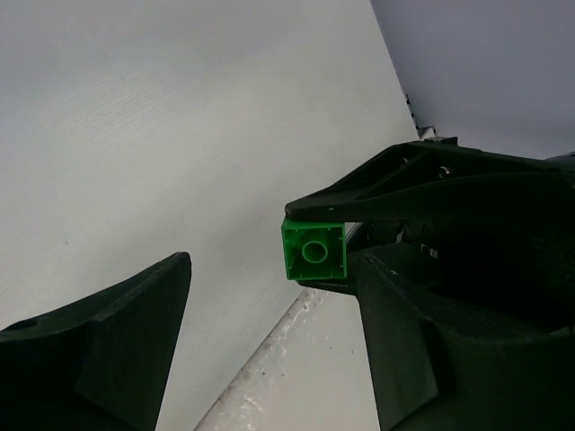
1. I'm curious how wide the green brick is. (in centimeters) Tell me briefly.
roughly 3.1 centimetres
